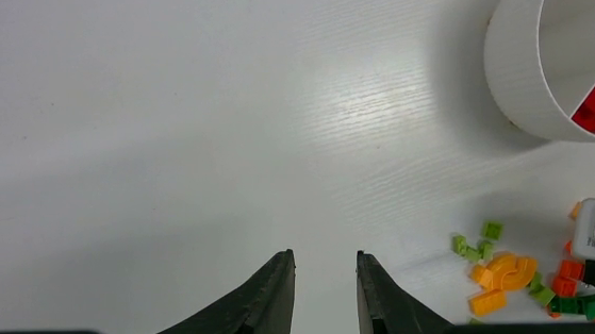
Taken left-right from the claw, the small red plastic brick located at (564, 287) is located 225 mm to the right.
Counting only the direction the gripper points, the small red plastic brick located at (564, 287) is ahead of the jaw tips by 118 mm.
